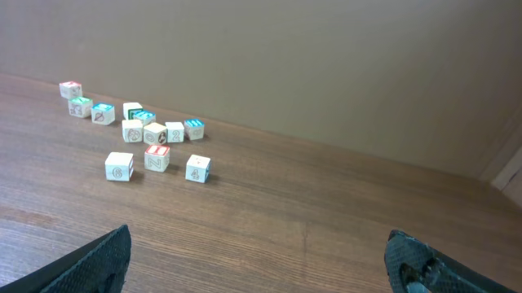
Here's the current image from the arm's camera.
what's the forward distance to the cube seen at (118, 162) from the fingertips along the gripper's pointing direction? 10 in
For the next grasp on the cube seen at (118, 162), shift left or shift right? Left
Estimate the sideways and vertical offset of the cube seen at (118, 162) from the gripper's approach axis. 8 in left, 4 in down
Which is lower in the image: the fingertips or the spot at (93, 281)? The spot at (93, 281)
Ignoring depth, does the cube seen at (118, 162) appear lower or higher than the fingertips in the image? Higher
